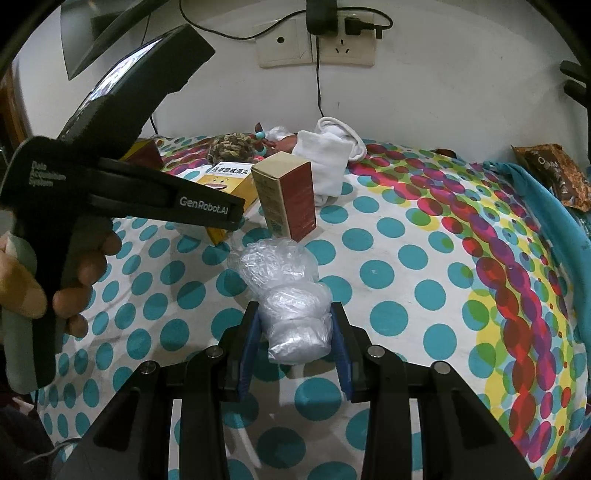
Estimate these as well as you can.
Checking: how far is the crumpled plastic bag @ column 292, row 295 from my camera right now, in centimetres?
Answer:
10.2cm
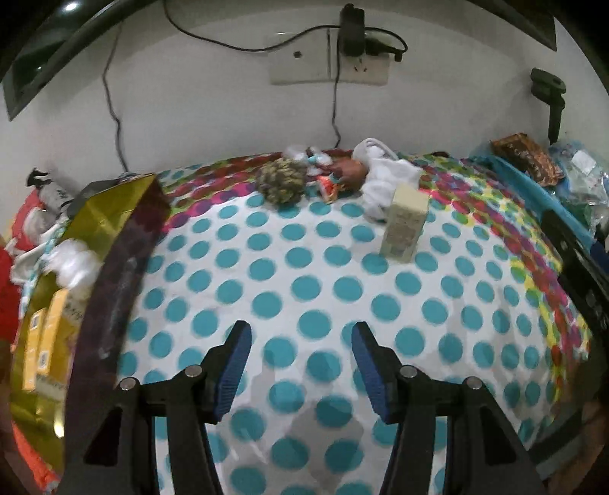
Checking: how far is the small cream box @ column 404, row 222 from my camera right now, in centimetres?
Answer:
16.1cm
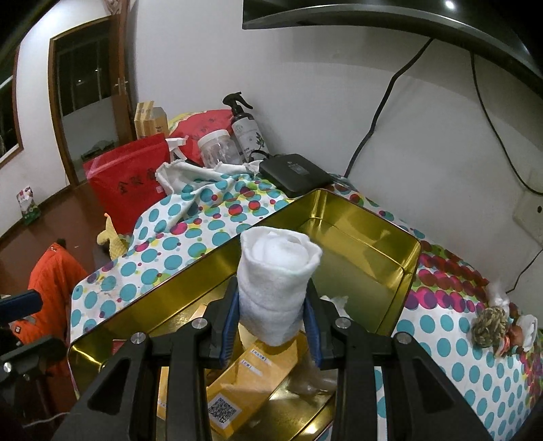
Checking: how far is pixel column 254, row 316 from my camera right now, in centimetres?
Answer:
9.6cm
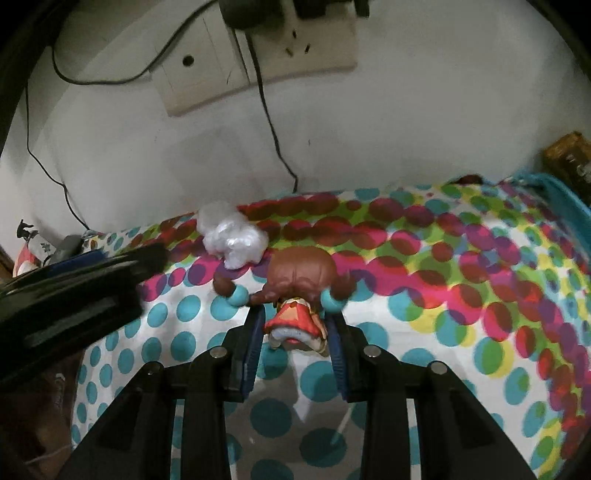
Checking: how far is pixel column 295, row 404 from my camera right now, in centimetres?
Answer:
10.4cm
